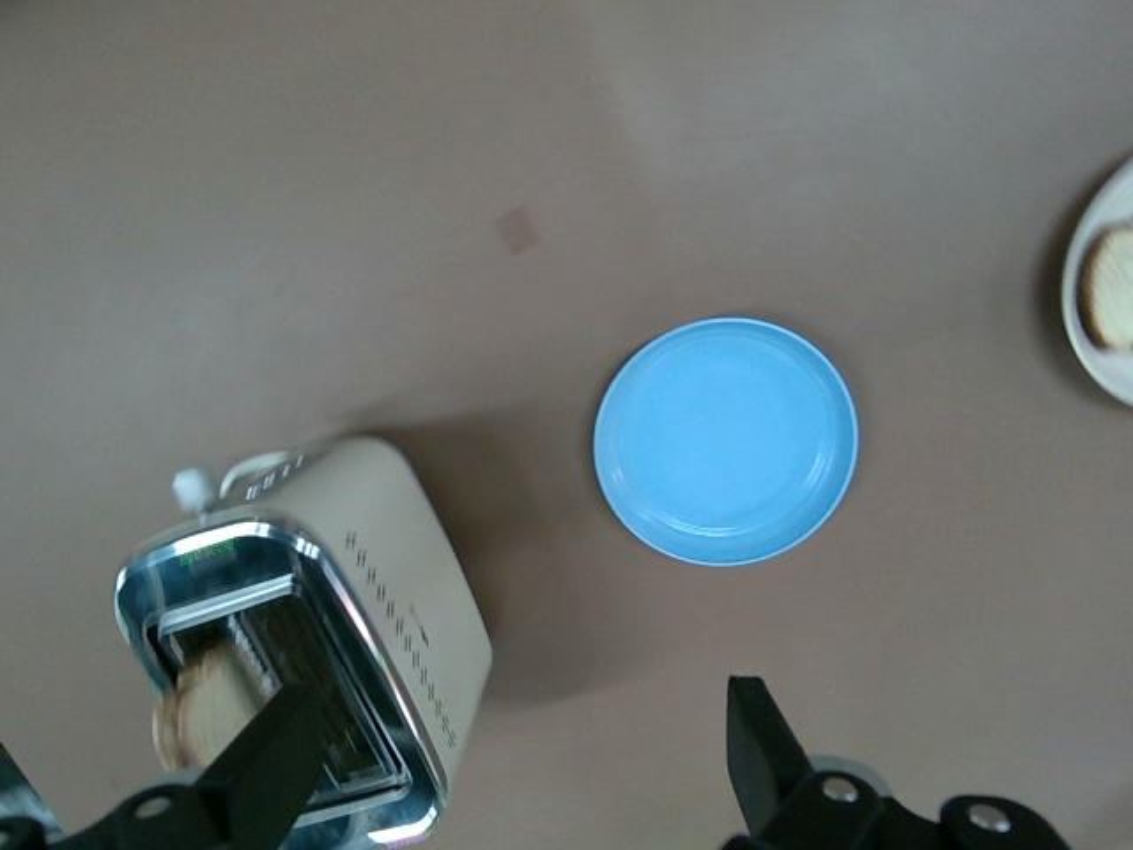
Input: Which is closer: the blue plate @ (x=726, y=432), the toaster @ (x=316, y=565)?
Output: The nearer one is the toaster.
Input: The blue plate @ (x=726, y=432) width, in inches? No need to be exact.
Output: roughly 8 in
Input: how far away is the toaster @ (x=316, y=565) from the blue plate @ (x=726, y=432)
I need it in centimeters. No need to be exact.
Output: roughly 31 cm
